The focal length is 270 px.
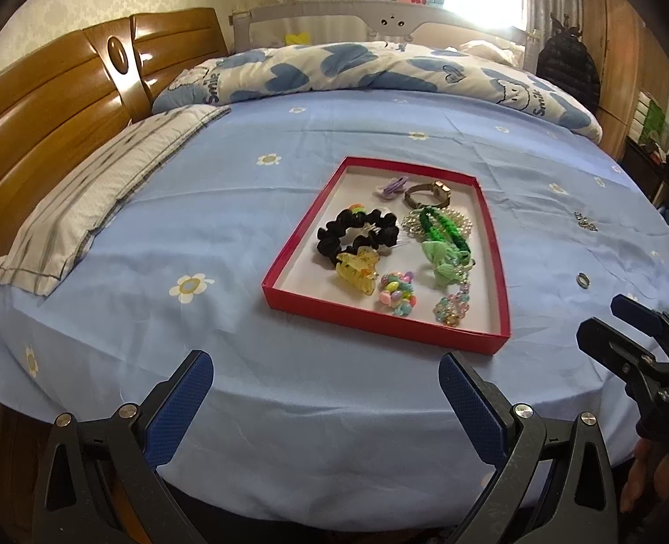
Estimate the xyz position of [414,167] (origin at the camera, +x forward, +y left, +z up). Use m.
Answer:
(0.387, -0.125, 0.162)

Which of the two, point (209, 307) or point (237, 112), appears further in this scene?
point (237, 112)

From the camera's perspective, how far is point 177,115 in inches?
23.03

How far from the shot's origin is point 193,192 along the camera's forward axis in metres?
0.399

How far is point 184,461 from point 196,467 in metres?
0.011

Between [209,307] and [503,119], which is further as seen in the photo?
[503,119]

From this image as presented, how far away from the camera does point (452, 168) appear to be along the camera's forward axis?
1.385 ft

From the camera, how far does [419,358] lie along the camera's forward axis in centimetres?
20.0

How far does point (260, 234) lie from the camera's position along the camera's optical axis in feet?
1.033

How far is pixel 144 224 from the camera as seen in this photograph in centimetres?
35.0

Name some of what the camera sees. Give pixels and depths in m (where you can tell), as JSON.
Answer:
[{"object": "purple clip", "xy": [394, 187], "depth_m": 0.349}, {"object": "red tray", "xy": [383, 321], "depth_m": 0.203}, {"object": "watch", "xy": [431, 193], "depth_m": 0.371}, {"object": "ring", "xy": [583, 280]}, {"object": "black scrunchie", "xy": [358, 233]}, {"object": "wooden headboard", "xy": [53, 118]}]

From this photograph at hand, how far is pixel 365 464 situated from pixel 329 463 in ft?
0.082

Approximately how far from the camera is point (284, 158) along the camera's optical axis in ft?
1.499

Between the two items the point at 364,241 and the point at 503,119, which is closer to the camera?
the point at 364,241

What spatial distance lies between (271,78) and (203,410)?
0.952 metres

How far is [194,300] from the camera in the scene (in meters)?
0.239

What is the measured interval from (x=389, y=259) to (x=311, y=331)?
11.5cm

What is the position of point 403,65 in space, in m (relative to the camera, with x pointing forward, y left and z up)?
(0.720, -0.247, 0.716)
